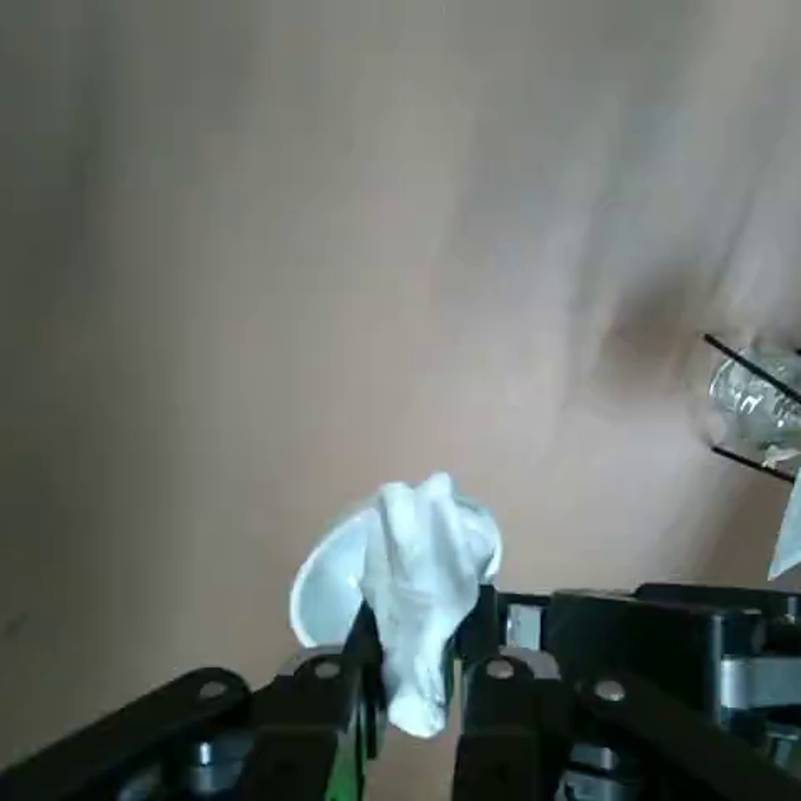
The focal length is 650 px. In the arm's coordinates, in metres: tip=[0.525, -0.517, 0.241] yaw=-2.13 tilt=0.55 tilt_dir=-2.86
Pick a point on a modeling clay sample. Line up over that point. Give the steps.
Modeling clay sample: pixel (419, 588)
Spot straight below the gripper: (276, 317)
Offset right in the image ~ -0.007 m, after correcting for the viewing angle (in raw pixels, the point is right of the landing spot)
Offset up in the image ~ 0.023 m, after correcting for the viewing angle (in raw pixels, the point is below the landing spot)
Image right, in the arm's axes = (cos(yaw), sin(yaw)) = (cos(-2.13), sin(-2.13)) = (-0.531, -0.848)
Image up, in the arm's axes = (-sin(yaw), cos(yaw)) = (0.848, -0.531)
Move = offset right * image right + offset up * image up = -0.007 * (-0.531, -0.848) + 0.023 * (0.848, -0.531) = (0.023, -0.006) m
New position = tip + move = (0.525, -0.517) + (0.023, -0.006) = (0.548, -0.523) m
Distance to move = sqrt(0.023**2 + (-0.006)**2) = 0.024 m
Lined up already (within 0.02 m)? 0.024 >= 0.02, so no
